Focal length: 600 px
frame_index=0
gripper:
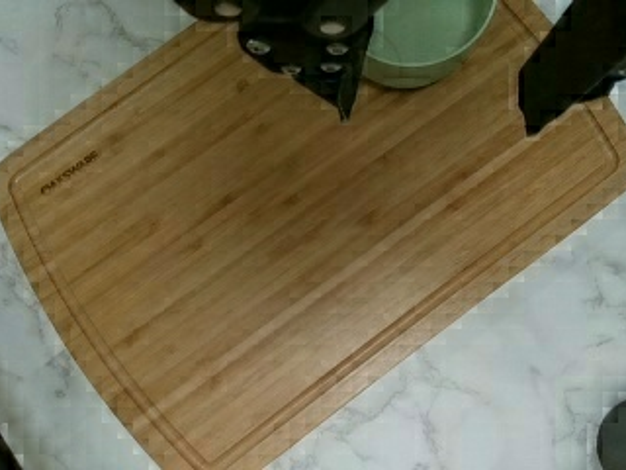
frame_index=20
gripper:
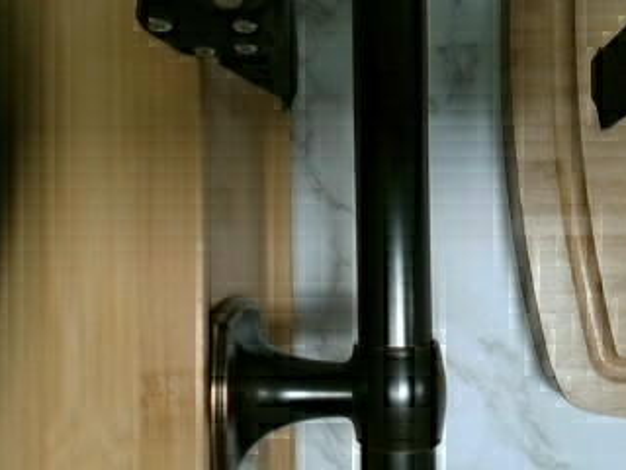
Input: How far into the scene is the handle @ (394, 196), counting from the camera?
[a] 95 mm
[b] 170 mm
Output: b
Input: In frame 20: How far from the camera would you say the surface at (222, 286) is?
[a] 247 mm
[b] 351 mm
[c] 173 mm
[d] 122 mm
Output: c
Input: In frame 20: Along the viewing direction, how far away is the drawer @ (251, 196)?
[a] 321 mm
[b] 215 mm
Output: b
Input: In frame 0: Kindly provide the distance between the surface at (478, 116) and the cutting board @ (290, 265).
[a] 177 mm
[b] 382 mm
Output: a
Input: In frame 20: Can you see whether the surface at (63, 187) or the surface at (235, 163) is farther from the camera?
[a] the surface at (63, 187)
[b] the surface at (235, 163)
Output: b
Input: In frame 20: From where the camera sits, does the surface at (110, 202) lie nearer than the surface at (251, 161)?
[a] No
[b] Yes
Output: b
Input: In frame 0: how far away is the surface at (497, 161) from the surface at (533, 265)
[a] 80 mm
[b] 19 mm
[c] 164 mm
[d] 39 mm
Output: a
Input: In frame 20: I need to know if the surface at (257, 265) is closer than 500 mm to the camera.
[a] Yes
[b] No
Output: a
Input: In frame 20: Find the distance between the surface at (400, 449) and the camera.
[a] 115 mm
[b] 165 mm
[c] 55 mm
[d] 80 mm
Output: b
